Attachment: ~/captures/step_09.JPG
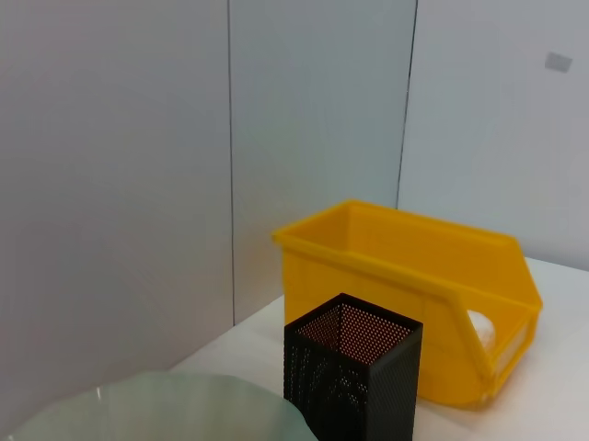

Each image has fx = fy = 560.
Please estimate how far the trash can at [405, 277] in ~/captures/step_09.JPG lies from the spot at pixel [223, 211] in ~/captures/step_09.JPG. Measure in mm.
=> 194 mm
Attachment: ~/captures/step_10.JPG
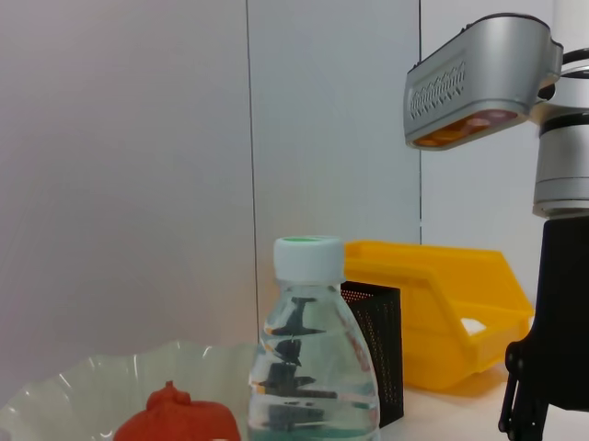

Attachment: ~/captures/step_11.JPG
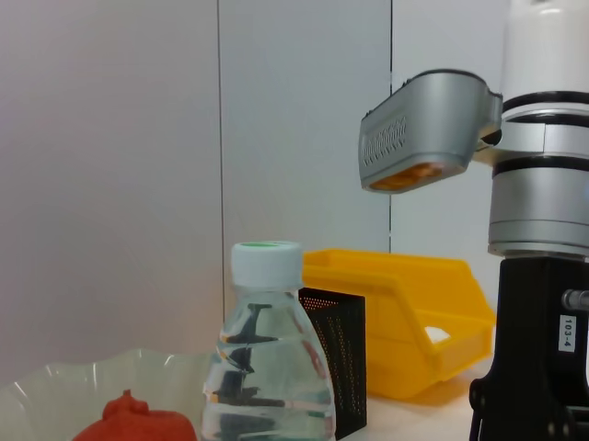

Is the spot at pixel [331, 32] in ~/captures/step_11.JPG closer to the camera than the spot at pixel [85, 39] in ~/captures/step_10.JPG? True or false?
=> false
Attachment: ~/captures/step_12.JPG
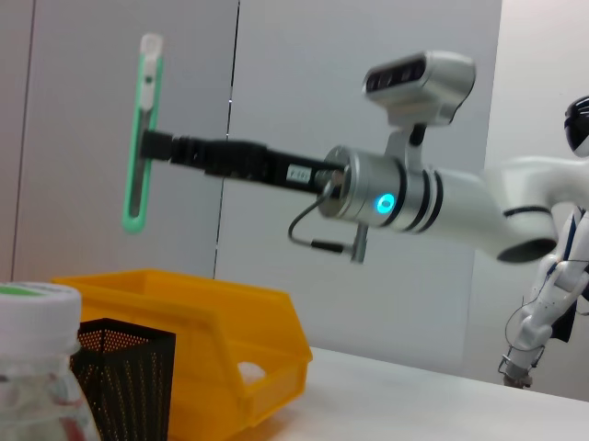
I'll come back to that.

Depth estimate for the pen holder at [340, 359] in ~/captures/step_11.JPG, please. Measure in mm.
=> 449 mm
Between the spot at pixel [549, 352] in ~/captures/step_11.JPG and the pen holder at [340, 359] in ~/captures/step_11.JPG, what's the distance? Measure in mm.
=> 206 mm
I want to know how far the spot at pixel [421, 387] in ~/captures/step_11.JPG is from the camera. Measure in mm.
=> 508 mm
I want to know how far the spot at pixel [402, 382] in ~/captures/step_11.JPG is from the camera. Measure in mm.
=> 521 mm
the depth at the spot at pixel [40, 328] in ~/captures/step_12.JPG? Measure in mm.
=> 169 mm
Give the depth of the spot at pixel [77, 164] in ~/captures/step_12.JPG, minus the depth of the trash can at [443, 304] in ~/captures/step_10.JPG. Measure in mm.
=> 118 mm
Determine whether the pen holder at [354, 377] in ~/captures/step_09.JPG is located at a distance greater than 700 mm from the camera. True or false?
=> false
